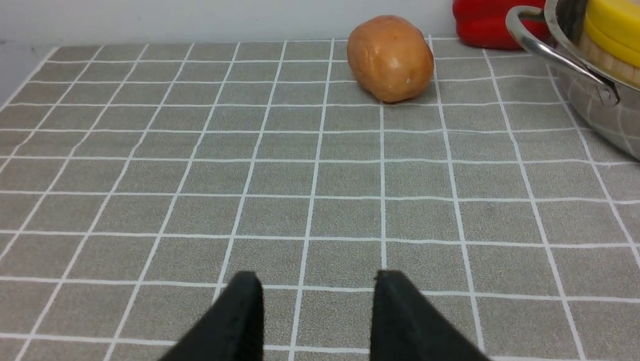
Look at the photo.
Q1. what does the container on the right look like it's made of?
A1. shiny metal

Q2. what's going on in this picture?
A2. a gripper with two dark fingers is over a grey surface with a white grid pattern, with a roundish orange-brown object, something red and a metal container with something yellow in it at the far side.

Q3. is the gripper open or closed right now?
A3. it's open

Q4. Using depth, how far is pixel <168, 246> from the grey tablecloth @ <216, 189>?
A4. ~59 millimeters.

